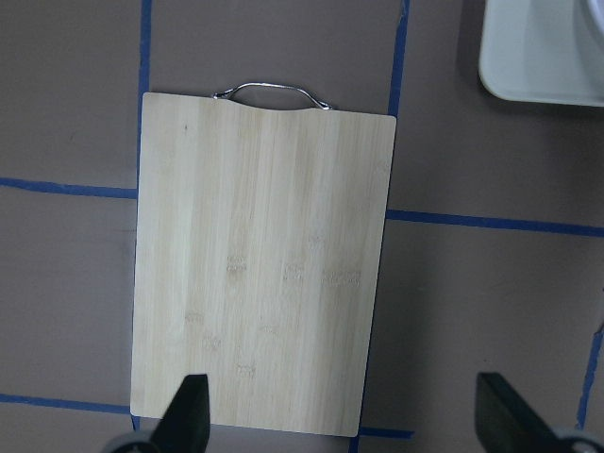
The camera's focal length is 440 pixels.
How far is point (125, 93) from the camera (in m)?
0.428
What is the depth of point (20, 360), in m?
0.474
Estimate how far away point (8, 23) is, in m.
0.420
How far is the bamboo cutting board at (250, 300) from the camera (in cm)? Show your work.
Actual span ≈ 32.8 cm
Opposite edges: (238, 426), (269, 110)
Span in pixels = √((269 - 238)² + (426 - 110)²) = 318 px
Distance from the camera = focal length · actual span / span in pixels = 440 · 32.8 / 318 = 45.4 cm
